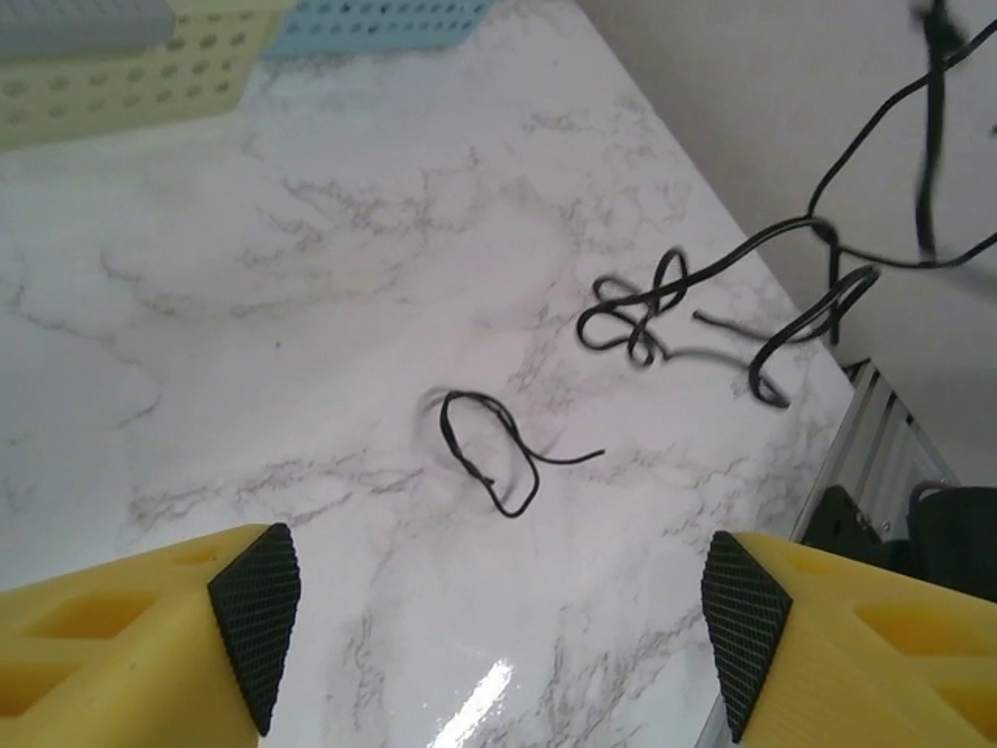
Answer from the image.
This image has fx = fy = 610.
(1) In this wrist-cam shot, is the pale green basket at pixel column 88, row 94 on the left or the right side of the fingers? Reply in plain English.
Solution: Should be left.
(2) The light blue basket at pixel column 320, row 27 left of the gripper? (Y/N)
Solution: Y
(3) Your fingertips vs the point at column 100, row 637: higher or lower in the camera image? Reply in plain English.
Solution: The fingertips are higher in the camera image.
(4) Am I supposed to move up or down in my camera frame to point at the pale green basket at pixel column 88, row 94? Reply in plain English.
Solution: The answer is up.
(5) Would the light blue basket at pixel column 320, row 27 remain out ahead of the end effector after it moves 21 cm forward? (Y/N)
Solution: Y
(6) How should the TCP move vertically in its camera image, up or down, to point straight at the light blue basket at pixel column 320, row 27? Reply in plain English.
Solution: Up, in the camera frame.
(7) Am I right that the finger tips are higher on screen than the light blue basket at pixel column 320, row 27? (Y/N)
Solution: N.
